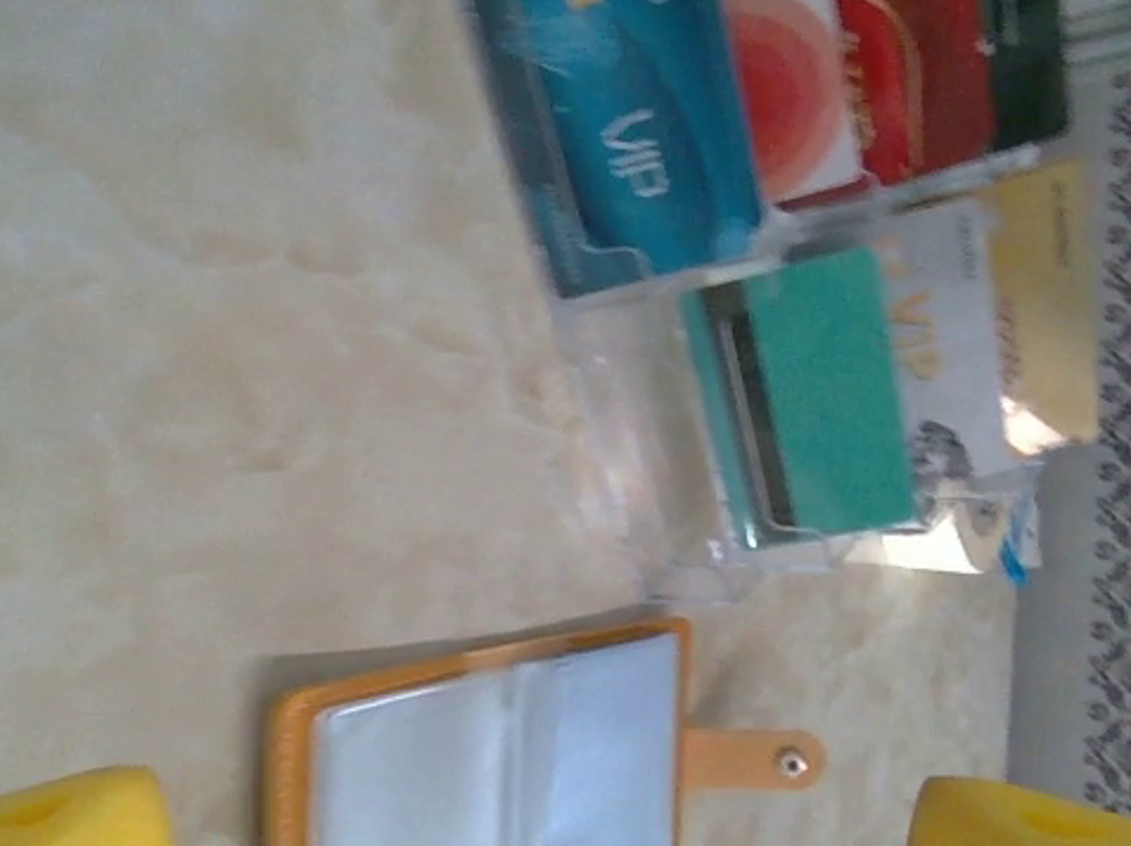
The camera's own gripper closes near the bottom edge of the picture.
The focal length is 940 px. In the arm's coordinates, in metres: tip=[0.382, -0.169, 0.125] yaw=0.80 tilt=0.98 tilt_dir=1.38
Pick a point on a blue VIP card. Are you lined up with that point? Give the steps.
Blue VIP card: pixel (598, 15)
Where the gripper would land if lowered straight down: (54, 677)
Offset right in the image: about 0.110 m
Offset up in the image: about 0.148 m
Image right, in the arm's axes = (cos(yaw), sin(yaw)) = (cos(0.80), sin(0.80)) = (0.697, 0.717)
Image up, in the arm's axes = (-sin(yaw), cos(yaw)) = (-0.717, 0.697)
Move = offset right * image right + offset up * image up = 0.110 * (0.697, 0.717) + 0.148 * (-0.717, 0.697) = (-0.029, 0.182) m
Goal = tip + move = (0.382, -0.169) + (-0.029, 0.182) = (0.353, 0.013) m
Length of the move = sqrt((-0.029)^2 + 0.182^2) = 0.184 m
Lined up (within 0.02 m)? 0.184 >= 0.02, so no
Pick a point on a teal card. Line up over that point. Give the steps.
Teal card: pixel (793, 359)
Where the gripper would land if lowered straight down: (54, 677)
Offset right in the image: about 0.179 m
Offset up in the image: about 0.072 m
Image right, in the arm's axes = (cos(yaw), sin(yaw)) = (cos(0.80), sin(0.80)) = (0.697, 0.717)
Image up, in the arm's axes = (-sin(yaw), cos(yaw)) = (-0.717, 0.697)
Move = offset right * image right + offset up * image up = 0.179 * (0.697, 0.717) + 0.072 * (-0.717, 0.697) = (0.073, 0.179) m
Goal = tip + move = (0.382, -0.169) + (0.073, 0.179) = (0.455, 0.010) m
Length of the move = sqrt(0.073^2 + 0.179^2) = 0.193 m
Lined up before moving (within 0.02 m)? 0.193 >= 0.02, so no
